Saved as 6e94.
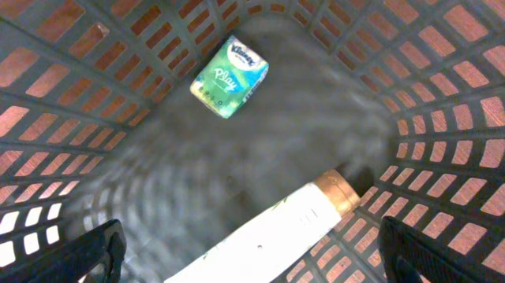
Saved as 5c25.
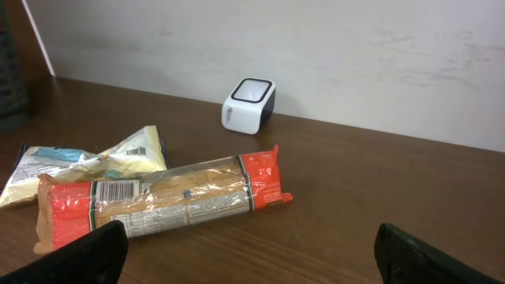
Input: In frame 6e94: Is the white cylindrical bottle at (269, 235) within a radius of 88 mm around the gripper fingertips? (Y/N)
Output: N
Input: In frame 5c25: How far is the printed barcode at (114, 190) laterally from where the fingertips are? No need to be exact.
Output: Best guess: 153 mm left.
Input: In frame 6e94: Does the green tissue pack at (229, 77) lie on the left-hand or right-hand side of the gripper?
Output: Left, as far as I can tell.
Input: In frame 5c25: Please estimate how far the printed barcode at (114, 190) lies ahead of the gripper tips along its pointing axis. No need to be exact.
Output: Looks like 164 mm.
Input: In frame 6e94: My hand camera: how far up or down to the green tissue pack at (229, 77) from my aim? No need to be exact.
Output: You need 17 mm up.
